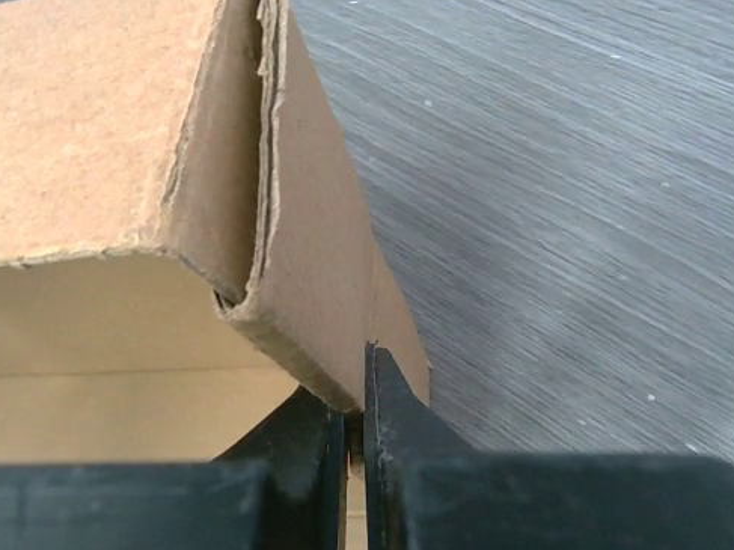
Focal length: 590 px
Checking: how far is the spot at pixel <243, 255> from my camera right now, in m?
0.075 meters
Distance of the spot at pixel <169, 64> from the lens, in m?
0.078 meters
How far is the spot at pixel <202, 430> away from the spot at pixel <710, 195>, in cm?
22.5 centimeters
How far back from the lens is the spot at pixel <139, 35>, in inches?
3.4 inches
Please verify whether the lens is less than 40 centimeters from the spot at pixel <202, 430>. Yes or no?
yes
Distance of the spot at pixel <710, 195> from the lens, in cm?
22.7 centimeters
